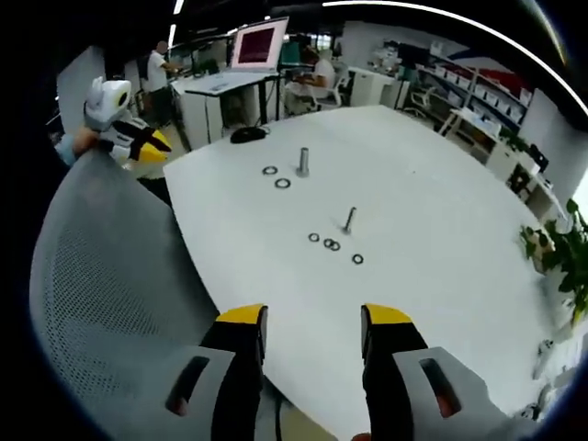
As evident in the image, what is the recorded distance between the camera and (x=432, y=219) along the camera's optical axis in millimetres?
386

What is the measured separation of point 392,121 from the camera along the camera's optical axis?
2.637 feet

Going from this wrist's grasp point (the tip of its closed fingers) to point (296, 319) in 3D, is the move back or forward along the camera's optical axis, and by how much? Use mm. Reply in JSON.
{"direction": "forward", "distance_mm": 115}

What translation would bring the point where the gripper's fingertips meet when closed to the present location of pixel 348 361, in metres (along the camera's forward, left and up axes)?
(0.077, -0.044, -0.134)

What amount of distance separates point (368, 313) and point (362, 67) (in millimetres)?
6074

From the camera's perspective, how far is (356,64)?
4.043m

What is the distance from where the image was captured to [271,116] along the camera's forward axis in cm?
206.6

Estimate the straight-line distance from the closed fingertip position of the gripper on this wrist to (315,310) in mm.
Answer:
144

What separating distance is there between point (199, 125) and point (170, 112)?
1.883 meters

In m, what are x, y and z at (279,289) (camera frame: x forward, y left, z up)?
(0.269, 0.040, -0.103)

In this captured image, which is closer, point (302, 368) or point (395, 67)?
point (302, 368)

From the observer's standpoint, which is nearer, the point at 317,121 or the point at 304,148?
the point at 304,148

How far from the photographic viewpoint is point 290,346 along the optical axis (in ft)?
0.707

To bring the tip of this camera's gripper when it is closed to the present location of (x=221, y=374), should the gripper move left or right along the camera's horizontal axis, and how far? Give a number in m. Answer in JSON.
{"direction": "left", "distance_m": 0.040}

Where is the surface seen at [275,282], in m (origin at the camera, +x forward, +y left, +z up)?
(0.276, 0.048, -0.094)

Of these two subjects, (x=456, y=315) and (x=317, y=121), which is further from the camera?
(x=317, y=121)

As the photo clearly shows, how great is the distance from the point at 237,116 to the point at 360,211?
7.396 ft

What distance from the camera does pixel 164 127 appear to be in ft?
8.262

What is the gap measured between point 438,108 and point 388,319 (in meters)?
5.868

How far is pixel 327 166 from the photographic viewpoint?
1.564ft

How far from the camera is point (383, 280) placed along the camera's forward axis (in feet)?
0.940

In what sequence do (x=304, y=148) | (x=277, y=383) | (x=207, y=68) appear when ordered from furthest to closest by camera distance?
(x=207, y=68), (x=304, y=148), (x=277, y=383)

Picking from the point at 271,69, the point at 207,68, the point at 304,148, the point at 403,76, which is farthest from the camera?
the point at 403,76

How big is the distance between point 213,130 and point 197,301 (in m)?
2.102

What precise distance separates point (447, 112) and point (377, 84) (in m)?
2.486

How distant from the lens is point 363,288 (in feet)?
0.912

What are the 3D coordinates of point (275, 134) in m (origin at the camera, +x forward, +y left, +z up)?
(0.582, 0.105, 0.275)
